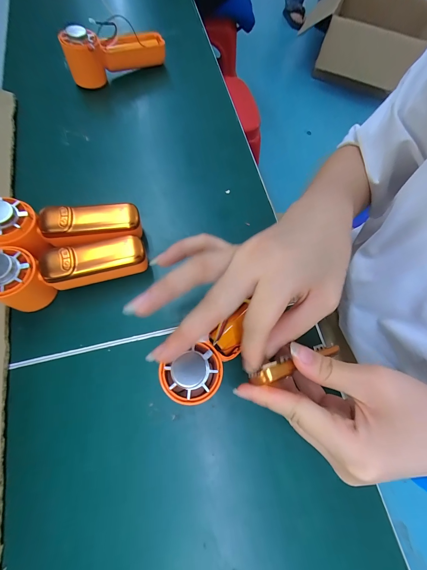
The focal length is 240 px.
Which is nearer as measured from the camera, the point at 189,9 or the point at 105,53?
the point at 105,53

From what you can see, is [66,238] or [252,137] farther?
[252,137]

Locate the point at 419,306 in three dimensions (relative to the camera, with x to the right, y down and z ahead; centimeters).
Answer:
(17.9, 1.9, 21.0)

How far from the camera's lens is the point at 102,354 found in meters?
0.215

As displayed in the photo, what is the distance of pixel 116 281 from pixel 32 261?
0.213ft

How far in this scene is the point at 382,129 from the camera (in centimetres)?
23.4

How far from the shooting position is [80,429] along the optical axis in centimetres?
19.3

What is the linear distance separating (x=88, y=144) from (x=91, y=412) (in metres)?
0.304

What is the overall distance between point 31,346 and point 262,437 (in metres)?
0.213

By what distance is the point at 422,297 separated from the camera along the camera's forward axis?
0.207m

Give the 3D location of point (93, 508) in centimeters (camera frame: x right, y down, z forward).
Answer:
(-8.6, 16.1, 17.5)

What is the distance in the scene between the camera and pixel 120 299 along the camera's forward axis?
227mm

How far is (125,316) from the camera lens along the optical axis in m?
0.225

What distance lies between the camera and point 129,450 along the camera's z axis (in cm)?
19.1

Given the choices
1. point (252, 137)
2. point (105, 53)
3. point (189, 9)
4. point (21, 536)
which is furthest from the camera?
point (252, 137)

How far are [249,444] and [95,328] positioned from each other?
0.164m

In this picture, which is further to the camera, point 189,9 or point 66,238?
point 189,9

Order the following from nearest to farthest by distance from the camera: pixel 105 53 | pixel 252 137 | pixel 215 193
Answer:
pixel 215 193
pixel 105 53
pixel 252 137

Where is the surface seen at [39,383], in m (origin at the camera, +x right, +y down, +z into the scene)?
(-0.147, 0.083, 0.205)

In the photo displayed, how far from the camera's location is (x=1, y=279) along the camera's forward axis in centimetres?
18.4

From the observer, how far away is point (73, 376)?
208 millimetres

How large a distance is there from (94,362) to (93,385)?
1.9 cm

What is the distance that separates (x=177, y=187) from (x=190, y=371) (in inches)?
7.88
